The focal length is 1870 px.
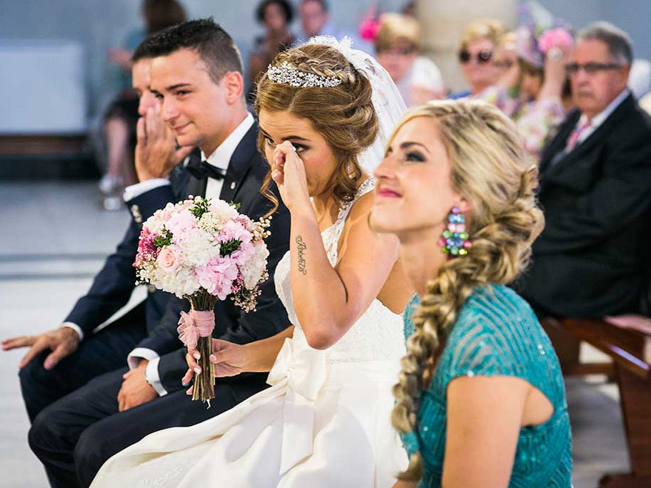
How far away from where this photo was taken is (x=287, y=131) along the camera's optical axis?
4.82 metres

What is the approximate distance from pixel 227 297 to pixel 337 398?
0.85m

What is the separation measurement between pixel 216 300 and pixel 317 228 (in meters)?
0.43

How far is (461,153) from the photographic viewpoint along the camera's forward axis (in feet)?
11.7

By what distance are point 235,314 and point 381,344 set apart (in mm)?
966

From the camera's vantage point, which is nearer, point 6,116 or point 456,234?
point 456,234

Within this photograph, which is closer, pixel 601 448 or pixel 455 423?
pixel 455 423

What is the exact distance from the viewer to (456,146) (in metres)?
3.57

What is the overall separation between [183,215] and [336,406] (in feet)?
2.01

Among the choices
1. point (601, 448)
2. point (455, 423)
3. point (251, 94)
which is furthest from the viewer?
point (601, 448)

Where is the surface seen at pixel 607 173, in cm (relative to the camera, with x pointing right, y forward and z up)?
(130, 865, 32)

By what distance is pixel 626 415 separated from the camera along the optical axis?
7563 mm

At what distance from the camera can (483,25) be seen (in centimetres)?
1318

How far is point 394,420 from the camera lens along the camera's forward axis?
141 inches

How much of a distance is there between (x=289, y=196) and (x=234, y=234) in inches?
6.6

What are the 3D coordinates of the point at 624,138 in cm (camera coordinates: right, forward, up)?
(138, 858, 49)

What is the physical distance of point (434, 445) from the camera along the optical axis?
11.6ft

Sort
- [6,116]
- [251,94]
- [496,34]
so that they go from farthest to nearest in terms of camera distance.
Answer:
[6,116], [496,34], [251,94]

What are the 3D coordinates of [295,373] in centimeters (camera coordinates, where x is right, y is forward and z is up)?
(-8, 483, -33)

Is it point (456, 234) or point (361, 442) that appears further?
point (361, 442)

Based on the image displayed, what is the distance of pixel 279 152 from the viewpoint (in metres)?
4.76

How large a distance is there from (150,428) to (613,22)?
63.0ft

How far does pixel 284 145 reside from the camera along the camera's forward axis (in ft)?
15.6
